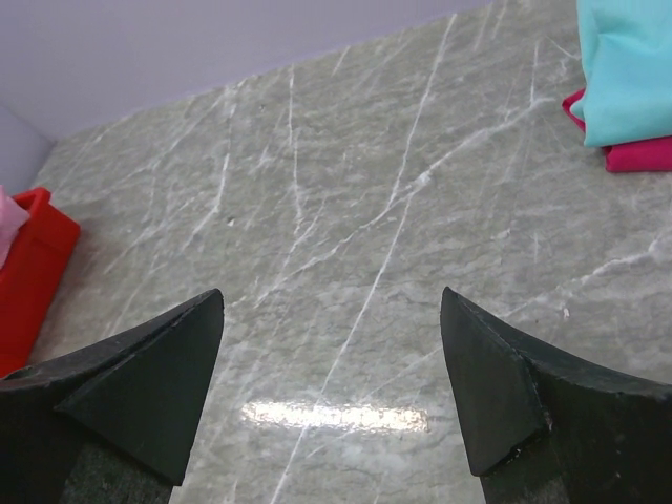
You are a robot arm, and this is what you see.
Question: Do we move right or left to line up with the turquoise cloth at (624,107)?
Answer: Right.

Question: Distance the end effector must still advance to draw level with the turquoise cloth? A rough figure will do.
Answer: 208 millimetres.

